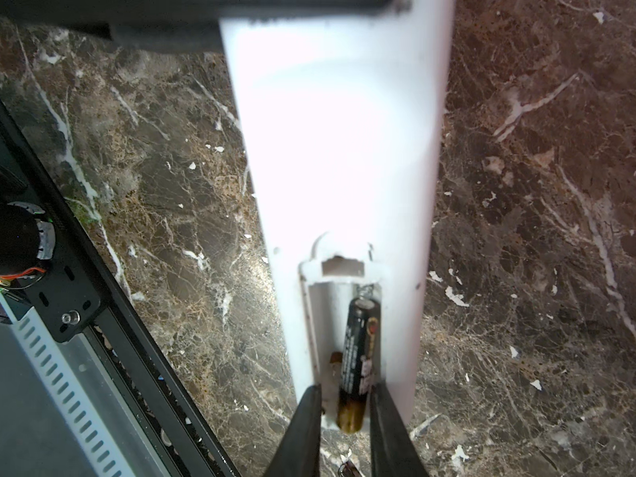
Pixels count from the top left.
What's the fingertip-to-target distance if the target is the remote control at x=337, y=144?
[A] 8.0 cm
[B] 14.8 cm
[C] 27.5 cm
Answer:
[A]
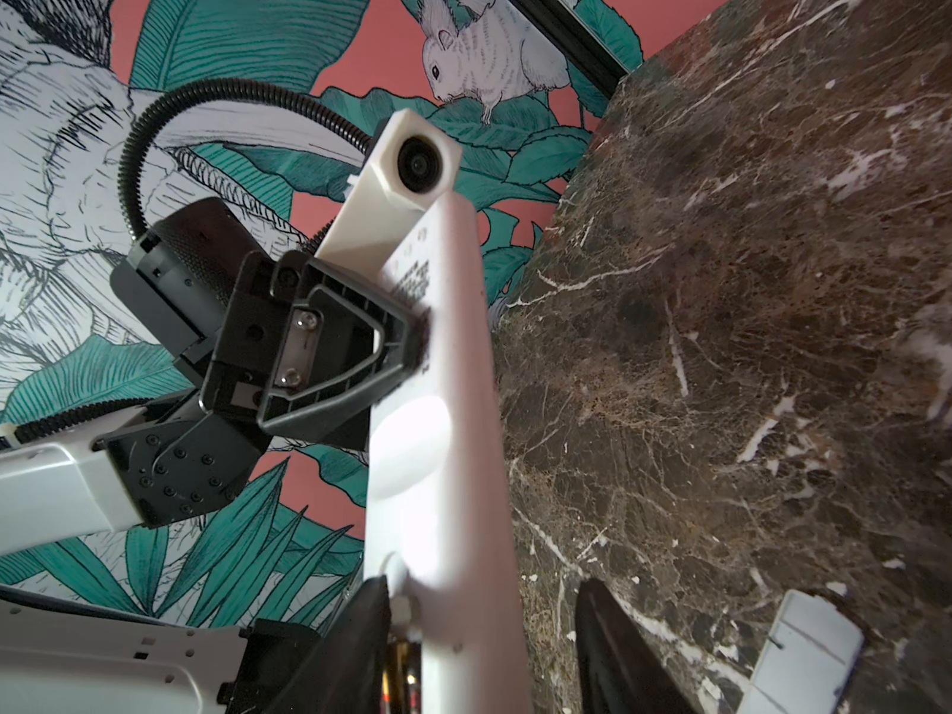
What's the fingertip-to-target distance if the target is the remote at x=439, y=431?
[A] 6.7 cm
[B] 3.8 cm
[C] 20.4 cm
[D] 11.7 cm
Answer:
[B]
